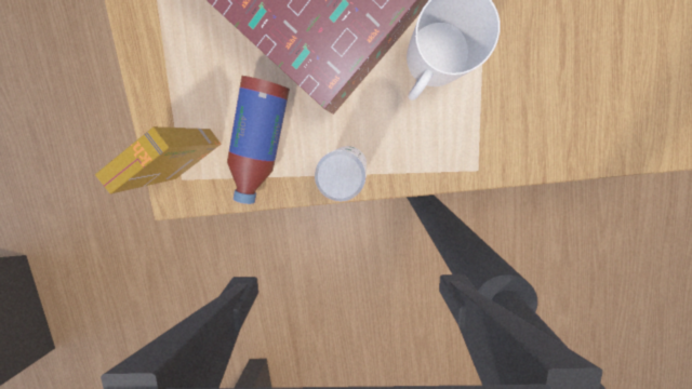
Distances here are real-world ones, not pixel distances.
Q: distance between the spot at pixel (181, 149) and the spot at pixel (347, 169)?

20.4 centimetres

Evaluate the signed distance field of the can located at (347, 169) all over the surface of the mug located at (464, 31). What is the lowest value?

8.8 centimetres

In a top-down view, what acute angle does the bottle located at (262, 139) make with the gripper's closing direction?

75°

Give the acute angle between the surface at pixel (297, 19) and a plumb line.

90°

